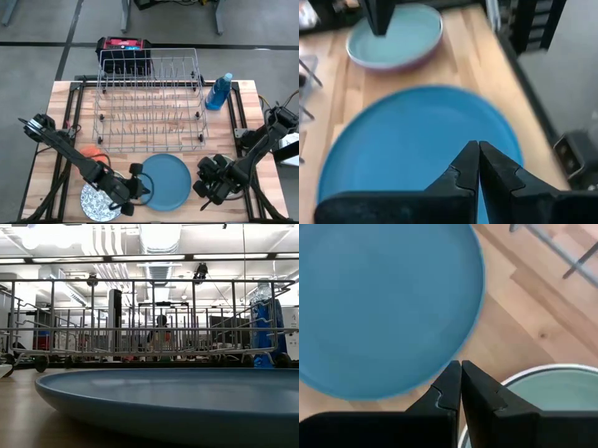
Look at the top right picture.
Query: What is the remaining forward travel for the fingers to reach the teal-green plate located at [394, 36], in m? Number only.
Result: 0.362
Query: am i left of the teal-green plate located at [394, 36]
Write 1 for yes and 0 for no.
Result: 0
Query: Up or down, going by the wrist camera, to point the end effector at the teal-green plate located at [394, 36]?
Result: up
